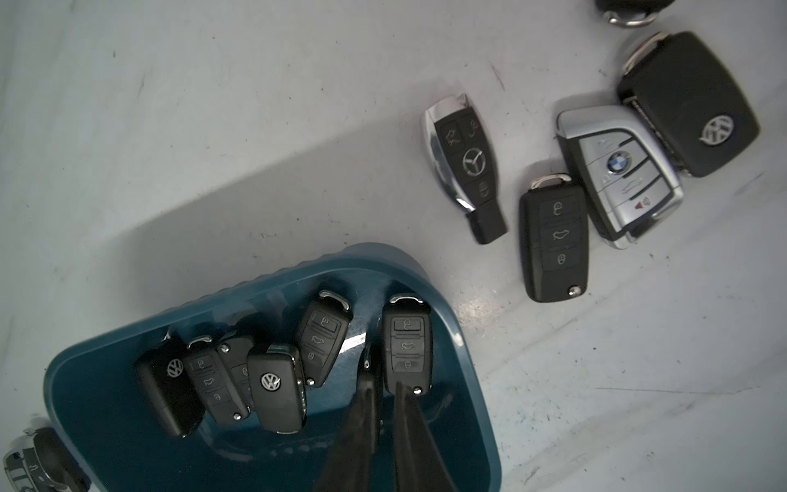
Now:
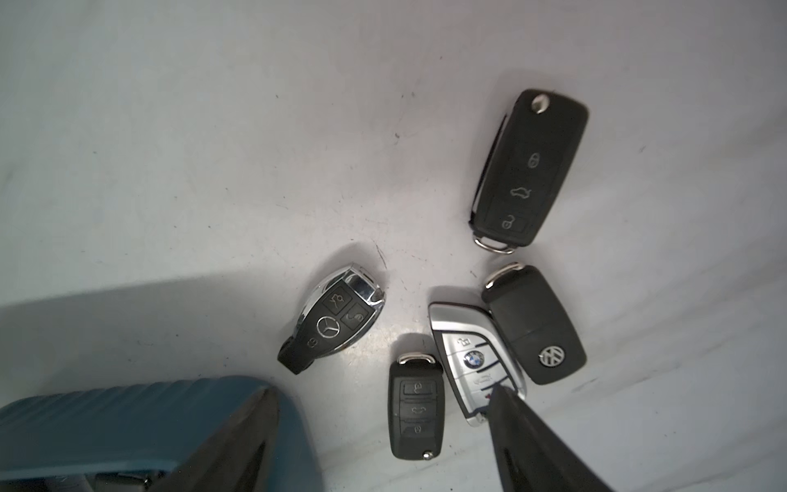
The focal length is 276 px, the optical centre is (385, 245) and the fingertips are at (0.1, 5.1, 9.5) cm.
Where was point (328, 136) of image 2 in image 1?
out of view
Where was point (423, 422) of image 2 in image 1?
[567, 248]
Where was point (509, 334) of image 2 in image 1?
[658, 119]
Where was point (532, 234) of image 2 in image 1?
out of view
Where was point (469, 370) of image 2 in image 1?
[614, 178]
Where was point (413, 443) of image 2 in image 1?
[557, 278]
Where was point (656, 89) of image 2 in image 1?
out of view
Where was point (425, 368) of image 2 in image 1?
[562, 185]
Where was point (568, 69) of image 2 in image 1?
out of view
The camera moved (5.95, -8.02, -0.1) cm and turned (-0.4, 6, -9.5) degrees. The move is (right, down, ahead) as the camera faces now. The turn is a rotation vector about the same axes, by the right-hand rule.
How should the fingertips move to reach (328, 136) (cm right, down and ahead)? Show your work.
In image 1: out of view, so can't triangulate
Estimated depth ≈ 13.8 cm
Right of the camera ≈ -2.8 cm
Down from the camera ≈ -5.1 cm
From the fingertips = (right, down, depth) - fingertips = (-2.8, -5.1, 13.8) - (0.1, 5.1, 9.5) = (-2.9, -10.2, 4.3) cm
Between the fingers? no
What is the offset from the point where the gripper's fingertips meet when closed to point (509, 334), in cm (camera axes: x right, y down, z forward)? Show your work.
In image 1: (658, 119)
Lens distortion: small
Corrected for the turn = (658, 119) rotated by (0.4, -6, 9.5) degrees = (622, 169)
Disparity in y = 169 - 334 = -165 px
Pixels from centre = 169 - 245 = -76 px
Depth = (focal length × move down - pixels from centre × move ahead) / disparity = (276 × (-8.02) - (-76) × (-0.1)) / (-165) = (-2213.52 - 7.6) / (-165) = -2221.12 / (-165) = 13.5 cm
Right of the camera ≈ 6.1 cm
Down from the camera ≈ 4.1 cm
From the fingertips = (right, down, depth) - fingertips = (6.1, 4.1, 13.5) - (0.1, 5.1, 9.5) = (6.0, -1.0, 4.0) cm
Between the fingers? no
